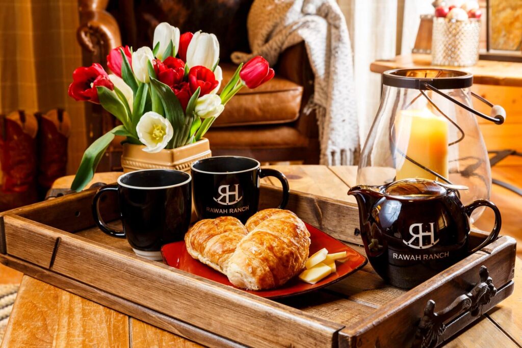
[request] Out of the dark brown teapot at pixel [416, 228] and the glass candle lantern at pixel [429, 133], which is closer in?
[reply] the dark brown teapot
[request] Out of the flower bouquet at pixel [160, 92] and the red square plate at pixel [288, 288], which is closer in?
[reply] the red square plate
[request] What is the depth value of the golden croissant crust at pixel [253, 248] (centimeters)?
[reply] ~114.9 cm
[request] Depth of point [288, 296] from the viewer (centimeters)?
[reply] ~114.2 cm
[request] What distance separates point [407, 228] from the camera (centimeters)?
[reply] ~115.6 cm
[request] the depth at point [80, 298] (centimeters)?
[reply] ~123.0 cm
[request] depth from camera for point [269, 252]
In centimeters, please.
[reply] ~114.8 cm
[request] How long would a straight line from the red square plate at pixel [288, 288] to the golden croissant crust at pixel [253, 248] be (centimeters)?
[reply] ~6.7 cm
